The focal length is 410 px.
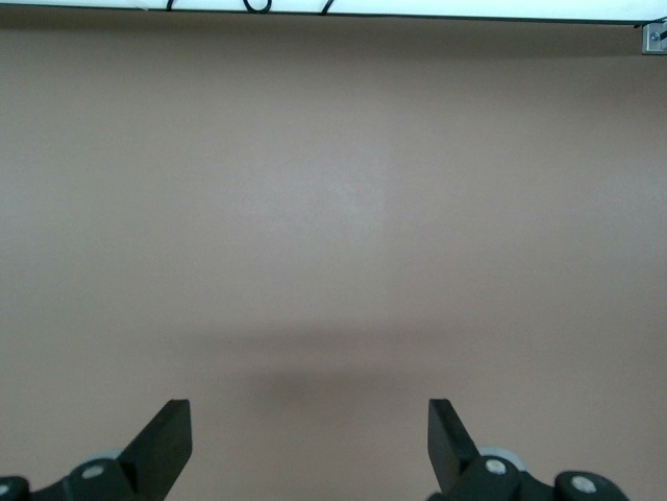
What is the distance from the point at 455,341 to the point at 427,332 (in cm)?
4.6

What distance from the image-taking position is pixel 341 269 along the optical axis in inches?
24.08

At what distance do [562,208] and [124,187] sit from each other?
0.666 m

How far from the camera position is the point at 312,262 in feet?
2.003

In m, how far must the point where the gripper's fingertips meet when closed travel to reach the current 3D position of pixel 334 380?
0.470

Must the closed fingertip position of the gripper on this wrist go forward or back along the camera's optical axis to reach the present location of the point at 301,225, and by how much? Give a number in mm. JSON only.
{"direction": "forward", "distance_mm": 445}

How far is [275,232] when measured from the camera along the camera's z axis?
608 mm

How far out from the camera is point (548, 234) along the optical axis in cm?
61.7

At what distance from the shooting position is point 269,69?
1.987 ft

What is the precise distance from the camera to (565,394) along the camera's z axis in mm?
622

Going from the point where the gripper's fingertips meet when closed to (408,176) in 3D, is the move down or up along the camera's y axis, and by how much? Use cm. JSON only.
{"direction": "up", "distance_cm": 18.0}

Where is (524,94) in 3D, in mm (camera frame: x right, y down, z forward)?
(287, -245, 612)

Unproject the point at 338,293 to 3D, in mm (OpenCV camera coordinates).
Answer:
(2, 59, 612)

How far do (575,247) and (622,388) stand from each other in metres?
0.233

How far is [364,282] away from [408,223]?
0.111 m

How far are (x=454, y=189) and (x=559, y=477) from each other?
0.551 metres

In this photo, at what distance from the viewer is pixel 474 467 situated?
0.351 feet

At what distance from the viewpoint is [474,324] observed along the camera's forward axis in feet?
2.029

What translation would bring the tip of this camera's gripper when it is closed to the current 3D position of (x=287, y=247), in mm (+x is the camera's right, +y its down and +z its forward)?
(-64, -73, 445)

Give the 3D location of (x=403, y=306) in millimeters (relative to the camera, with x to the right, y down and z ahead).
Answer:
(102, 78, 615)

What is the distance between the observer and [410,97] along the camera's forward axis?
61.0 centimetres

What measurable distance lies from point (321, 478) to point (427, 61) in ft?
2.155
